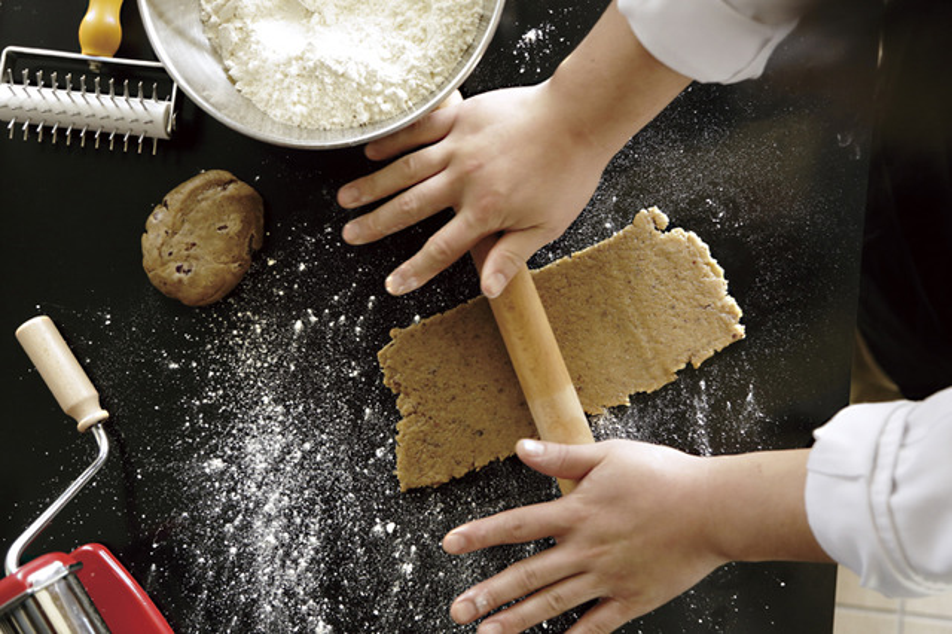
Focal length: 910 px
deeper object, the ball of dough at [203, 237] vs point [890, 435] = ball of dough at [203, 237]
point [457, 139] distance to camera (millimeters) = 576
camera-to-rolled dough sheet at [592, 329] distance (millimeters) = 625
the rolling pin at [536, 359] depth value (millimeters) = 580
point [211, 54] z distance from camera (millimeters) = 558
point [644, 456] z distance from camera (millimeters) = 569
straight-line distance point [457, 139] to the rolled dough sheet at [592, 329] (millimeters) = 160
